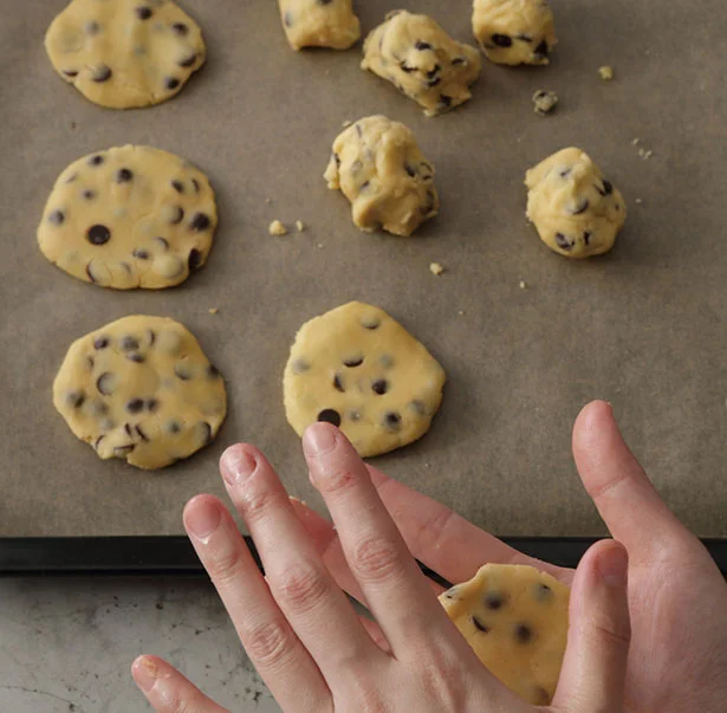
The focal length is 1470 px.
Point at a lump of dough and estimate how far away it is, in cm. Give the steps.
Position in the image: (383, 176)
Edges: (350, 127), (416, 227)
Size in the image = √((416 - 350)² + (227 - 127)²) = 120 px
True size ≈ 4.3 cm
Distance = focal length × true size / size in the image = 1470 × 4.3 / 120 = 52.7 cm
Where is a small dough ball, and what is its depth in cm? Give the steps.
Position in the image: (422, 62)
Edges: (372, 31), (471, 91)
Size in the image = √((471 - 372)² + (91 - 31)²) = 116 px
True size ≈ 4.3 cm
Distance = focal length × true size / size in the image = 1470 × 4.3 / 116 = 54.5 cm
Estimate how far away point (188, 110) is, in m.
0.558
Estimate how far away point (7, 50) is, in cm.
56.4
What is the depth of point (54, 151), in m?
0.550
